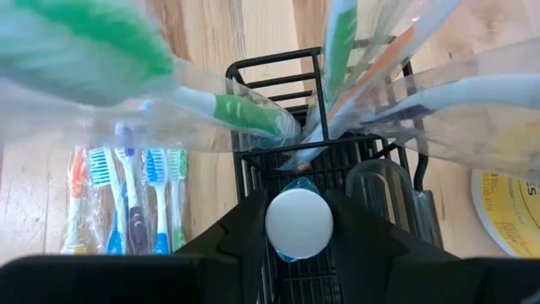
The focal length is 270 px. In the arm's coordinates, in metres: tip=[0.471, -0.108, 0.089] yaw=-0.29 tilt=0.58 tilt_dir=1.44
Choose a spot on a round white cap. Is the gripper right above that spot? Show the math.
Round white cap: at (299, 222)
Spot straight below the gripper: (296, 199)
Offset right in the picture ~ 0.001 m
Offset up in the picture ~ -0.008 m
Picture right, in the arm's axes = (cos(yaw), sin(yaw)) = (cos(-0.29), sin(-0.29)) = (0.958, -0.286)
Picture up, in the arm's axes = (-sin(yaw), cos(yaw)) = (0.286, 0.958)
Move = offset right * picture right + offset up * picture up = 0.001 * (0.958, -0.286) + (-0.008) * (0.286, 0.958) = (-0.001, -0.008) m
New position = tip + move = (0.471, -0.108) + (-0.001, -0.008) = (0.470, -0.116) m
Length of the move = sqrt((-0.001)**2 + (-0.008)**2) = 0.008 m
Lined up (within 0.02 m)? 0.008 < 0.02, so yes
